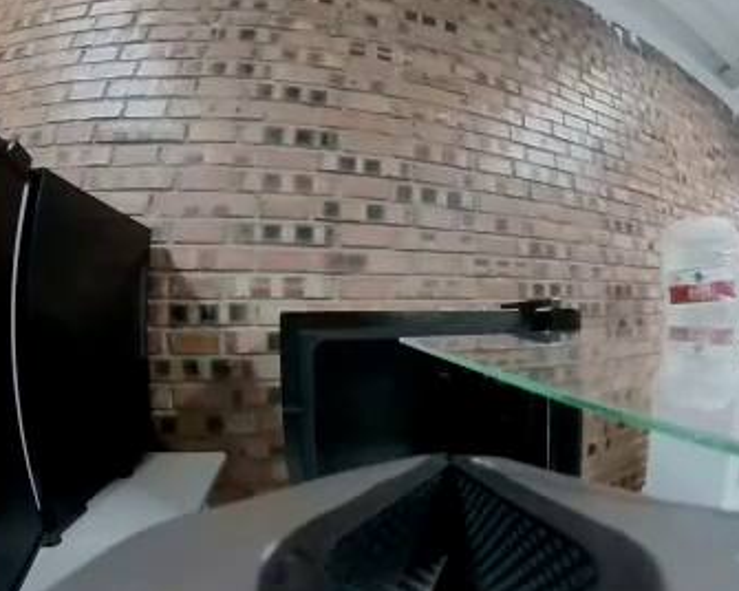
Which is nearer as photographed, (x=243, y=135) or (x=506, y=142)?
(x=243, y=135)

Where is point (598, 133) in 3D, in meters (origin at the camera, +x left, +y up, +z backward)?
(-0.797, 0.595, -0.942)

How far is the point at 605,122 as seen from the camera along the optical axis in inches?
37.62

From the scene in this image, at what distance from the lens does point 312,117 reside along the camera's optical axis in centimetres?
76.2

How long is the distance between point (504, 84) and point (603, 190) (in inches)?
19.27

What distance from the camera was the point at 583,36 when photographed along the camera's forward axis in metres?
0.971

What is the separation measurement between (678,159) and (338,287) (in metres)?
1.587

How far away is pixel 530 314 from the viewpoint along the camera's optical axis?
43.6 centimetres

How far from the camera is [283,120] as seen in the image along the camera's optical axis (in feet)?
2.456

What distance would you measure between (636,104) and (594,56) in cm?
27.8

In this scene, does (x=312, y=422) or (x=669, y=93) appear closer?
(x=312, y=422)

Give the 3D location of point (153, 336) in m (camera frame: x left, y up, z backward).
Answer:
(0.467, -0.085, -0.677)

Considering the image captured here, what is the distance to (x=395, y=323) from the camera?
1.294 ft

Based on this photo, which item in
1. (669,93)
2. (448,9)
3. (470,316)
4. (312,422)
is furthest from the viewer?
(669,93)

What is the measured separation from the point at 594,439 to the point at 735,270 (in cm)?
67.3

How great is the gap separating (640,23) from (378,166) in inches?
70.69

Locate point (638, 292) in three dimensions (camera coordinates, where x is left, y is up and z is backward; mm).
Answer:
(-939, 14, -937)

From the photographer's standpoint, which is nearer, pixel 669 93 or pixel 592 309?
pixel 592 309

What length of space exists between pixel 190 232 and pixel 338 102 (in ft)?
1.523

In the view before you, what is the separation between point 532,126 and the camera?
0.883m

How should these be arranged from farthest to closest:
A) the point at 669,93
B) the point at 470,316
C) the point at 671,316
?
the point at 669,93
the point at 671,316
the point at 470,316

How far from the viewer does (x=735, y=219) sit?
1.151 m

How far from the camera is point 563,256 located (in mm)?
878
